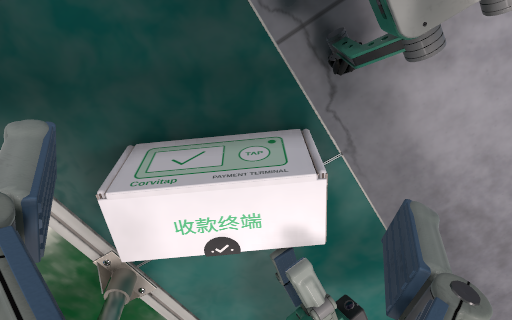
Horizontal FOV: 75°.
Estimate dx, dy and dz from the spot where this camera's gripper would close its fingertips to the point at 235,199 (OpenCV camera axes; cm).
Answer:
(-1.1, 2.5, 17.2)

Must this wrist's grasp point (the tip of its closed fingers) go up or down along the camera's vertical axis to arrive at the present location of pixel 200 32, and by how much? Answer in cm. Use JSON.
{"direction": "up", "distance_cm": 13.3}

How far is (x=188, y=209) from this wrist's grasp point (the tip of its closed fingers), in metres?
0.187

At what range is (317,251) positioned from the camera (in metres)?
0.467

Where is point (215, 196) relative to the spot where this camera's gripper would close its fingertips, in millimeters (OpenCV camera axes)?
(-29, 22, 170)

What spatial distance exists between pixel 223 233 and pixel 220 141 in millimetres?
101

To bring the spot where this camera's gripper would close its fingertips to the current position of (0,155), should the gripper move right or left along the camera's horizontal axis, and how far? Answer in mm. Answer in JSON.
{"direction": "left", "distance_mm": 62}

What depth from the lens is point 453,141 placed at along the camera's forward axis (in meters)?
1.241

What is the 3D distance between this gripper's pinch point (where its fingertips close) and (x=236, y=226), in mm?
195

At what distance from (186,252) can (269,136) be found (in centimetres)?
14.7

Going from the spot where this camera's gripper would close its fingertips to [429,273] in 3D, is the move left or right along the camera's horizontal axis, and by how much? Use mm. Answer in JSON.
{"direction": "right", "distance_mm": 56}

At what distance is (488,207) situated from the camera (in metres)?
1.400

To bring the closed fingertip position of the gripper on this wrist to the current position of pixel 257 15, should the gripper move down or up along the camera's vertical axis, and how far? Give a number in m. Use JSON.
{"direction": "up", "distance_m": 0.147}

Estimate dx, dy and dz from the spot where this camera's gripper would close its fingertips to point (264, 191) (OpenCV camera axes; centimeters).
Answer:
(1.4, 1.7, 16.9)

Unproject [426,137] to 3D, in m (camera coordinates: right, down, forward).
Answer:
(0.627, -0.083, 1.230)

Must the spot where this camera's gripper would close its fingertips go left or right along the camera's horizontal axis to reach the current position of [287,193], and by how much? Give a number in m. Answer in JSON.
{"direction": "right", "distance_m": 0.035}

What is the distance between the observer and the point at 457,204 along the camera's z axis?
4.550 ft

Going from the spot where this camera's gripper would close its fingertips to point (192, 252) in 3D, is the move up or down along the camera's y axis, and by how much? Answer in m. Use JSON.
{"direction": "down", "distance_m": 0.080}

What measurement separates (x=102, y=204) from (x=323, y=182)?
0.196 metres

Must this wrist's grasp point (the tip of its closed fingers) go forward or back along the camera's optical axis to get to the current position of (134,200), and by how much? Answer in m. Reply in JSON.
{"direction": "forward", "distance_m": 0.169}
